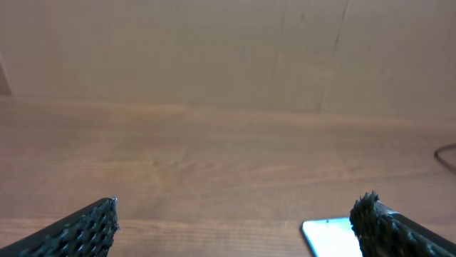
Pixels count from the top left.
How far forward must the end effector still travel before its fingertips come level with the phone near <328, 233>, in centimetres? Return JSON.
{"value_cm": 13.2}
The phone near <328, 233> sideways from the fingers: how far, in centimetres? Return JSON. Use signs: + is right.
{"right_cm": 12.7}
